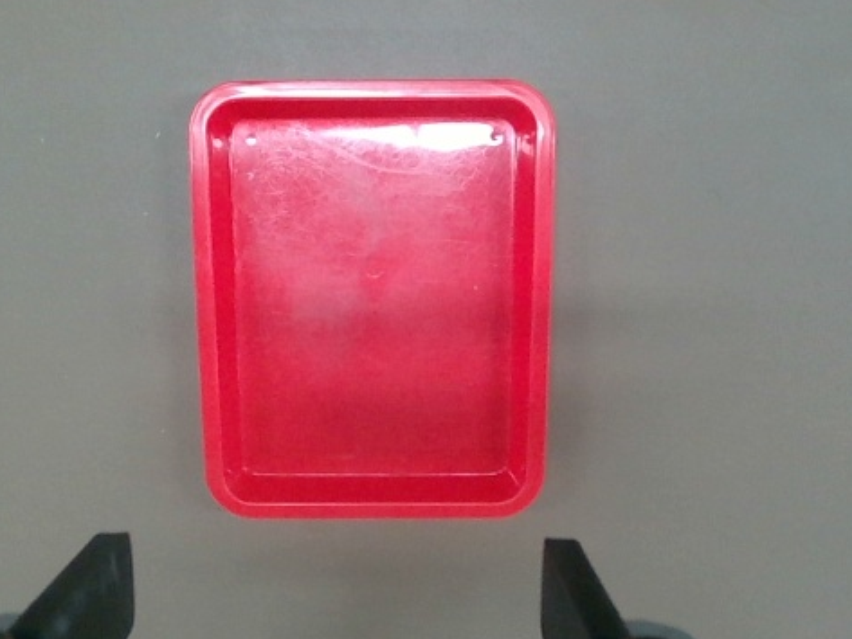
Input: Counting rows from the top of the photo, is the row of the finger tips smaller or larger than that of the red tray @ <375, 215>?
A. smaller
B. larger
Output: B
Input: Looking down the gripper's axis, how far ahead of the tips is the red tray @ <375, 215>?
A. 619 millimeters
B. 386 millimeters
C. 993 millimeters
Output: B
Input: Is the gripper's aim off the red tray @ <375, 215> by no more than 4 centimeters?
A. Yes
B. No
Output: B
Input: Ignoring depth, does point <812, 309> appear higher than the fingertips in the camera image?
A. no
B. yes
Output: B
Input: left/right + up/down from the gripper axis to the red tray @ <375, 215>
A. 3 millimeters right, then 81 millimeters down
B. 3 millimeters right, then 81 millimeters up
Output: B
